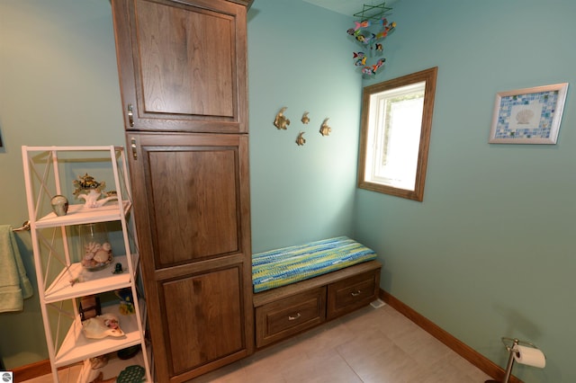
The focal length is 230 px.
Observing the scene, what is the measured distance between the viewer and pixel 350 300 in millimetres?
2045

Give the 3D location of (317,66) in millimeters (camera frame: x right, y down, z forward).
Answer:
(257, -1102, 2053)

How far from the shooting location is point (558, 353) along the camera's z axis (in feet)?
4.24

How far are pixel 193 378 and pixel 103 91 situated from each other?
189 cm

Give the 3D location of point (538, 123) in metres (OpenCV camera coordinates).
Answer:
(1.36, -0.37, 1.27)

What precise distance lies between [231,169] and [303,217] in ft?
3.71

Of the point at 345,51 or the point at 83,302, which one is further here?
the point at 345,51

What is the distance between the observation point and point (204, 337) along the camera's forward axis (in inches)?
56.5

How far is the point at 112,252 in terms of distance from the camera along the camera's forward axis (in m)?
1.58

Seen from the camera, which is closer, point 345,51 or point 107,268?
point 107,268

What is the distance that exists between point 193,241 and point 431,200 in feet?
5.74

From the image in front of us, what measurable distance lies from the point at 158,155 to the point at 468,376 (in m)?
2.38

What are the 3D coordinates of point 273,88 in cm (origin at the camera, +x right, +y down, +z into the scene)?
(-12, -84, 190)

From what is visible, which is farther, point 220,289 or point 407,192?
point 407,192

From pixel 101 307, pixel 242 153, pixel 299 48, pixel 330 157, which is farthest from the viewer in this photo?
pixel 330 157

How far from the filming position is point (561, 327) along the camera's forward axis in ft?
4.19

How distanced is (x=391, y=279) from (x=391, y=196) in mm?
797

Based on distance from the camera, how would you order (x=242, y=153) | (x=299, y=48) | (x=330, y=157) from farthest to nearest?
1. (x=330, y=157)
2. (x=299, y=48)
3. (x=242, y=153)

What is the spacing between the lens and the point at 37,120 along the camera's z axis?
1.32 metres

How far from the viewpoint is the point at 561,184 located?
1.22 m

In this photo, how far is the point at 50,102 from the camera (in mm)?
1330

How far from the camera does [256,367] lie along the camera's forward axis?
1.63m

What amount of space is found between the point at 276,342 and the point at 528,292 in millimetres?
1676
